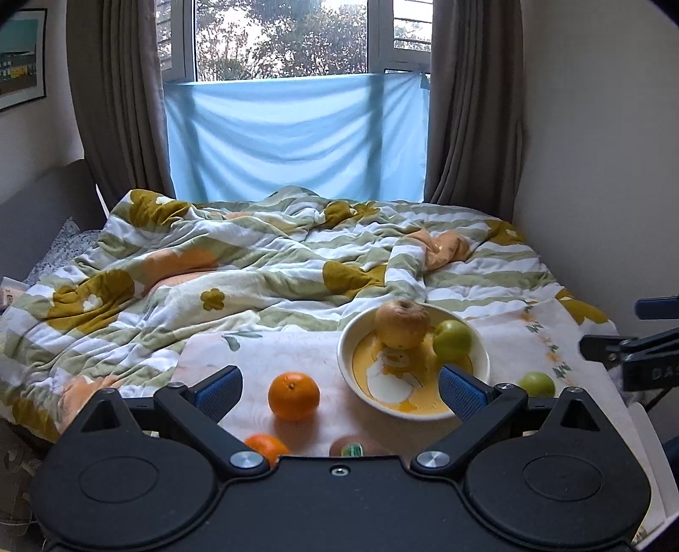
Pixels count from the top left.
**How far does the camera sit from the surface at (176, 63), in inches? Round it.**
Estimated at 42 in.

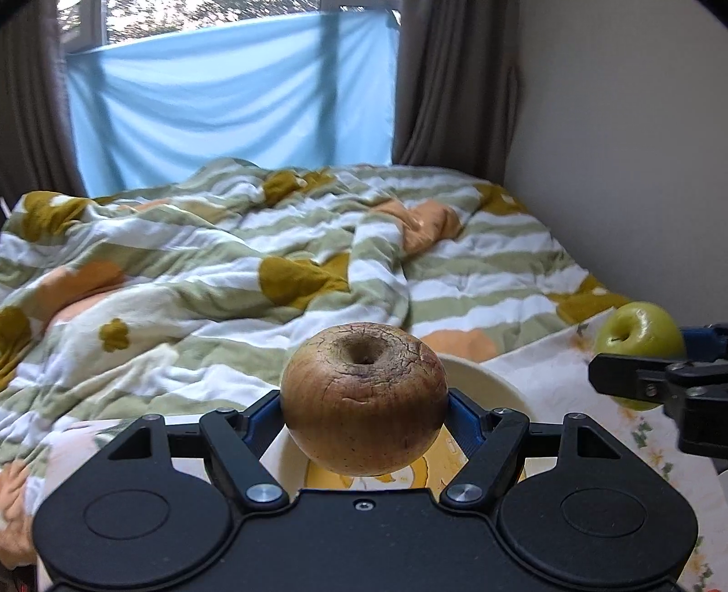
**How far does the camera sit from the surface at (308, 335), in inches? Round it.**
Estimated at 20 in.

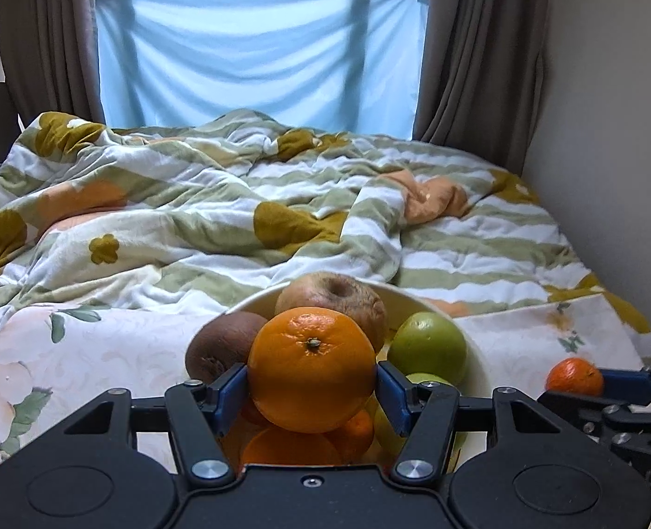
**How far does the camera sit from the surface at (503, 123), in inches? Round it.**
Estimated at 45 in.

